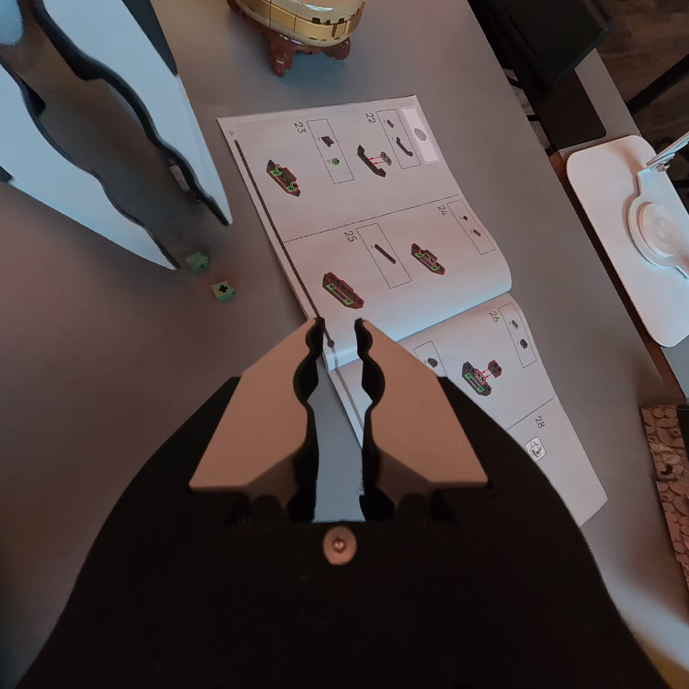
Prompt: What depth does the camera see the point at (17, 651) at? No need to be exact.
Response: Looks like 0.13 m.

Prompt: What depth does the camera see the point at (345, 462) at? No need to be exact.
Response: Looks like 0.19 m.

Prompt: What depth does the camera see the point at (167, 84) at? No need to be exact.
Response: Looks like 0.12 m.

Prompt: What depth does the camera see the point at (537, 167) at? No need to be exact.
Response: Looks like 0.29 m.

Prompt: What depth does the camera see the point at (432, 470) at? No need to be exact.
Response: Looks like 0.07 m.

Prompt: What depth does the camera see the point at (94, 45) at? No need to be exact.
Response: Looks like 0.11 m.

